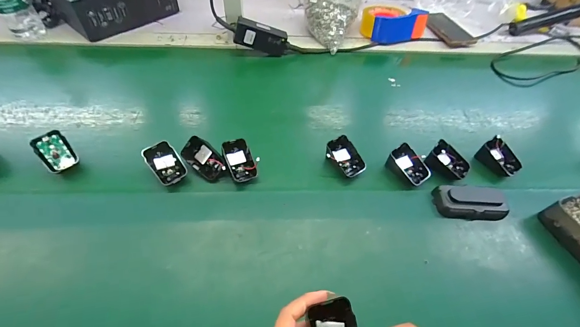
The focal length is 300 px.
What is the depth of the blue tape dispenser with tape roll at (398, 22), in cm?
75.2
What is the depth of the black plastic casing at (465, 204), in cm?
45.9
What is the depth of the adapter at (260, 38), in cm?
67.2
